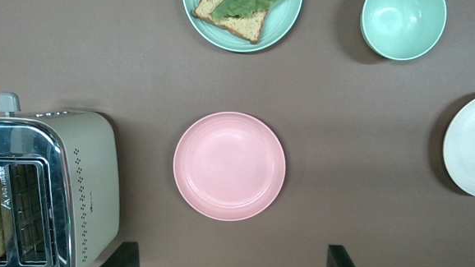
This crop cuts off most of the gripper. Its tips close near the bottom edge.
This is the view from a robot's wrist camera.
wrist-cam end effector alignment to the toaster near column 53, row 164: left: 24.5 cm, then up: 1.2 cm
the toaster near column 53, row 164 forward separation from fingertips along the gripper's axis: 23.9 cm
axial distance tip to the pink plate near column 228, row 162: 41.6 cm
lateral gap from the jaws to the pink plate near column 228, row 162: left: 3.6 cm
